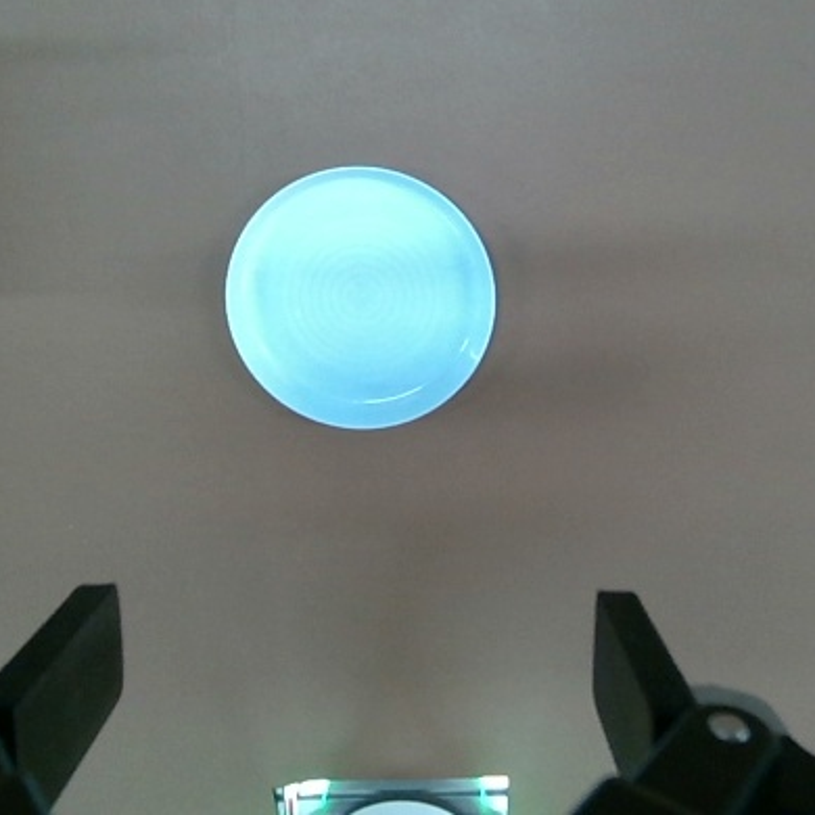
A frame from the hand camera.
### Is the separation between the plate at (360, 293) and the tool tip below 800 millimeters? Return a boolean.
true

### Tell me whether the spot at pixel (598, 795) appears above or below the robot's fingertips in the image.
below

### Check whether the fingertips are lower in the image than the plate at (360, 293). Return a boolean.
true

